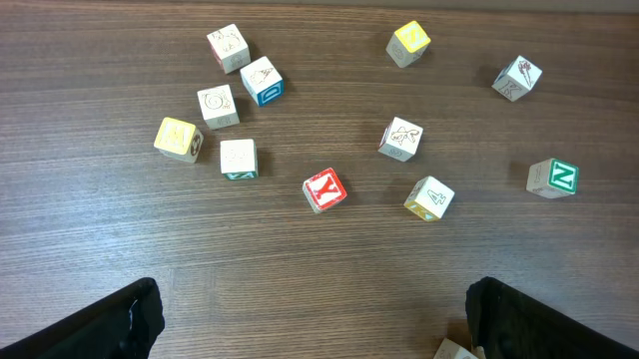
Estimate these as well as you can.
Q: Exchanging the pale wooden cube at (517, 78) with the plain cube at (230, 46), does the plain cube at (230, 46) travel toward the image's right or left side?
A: Right
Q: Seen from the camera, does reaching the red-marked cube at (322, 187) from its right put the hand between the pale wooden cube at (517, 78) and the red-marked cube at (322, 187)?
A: Yes
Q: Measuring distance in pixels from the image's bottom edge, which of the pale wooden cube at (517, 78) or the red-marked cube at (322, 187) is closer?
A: The red-marked cube
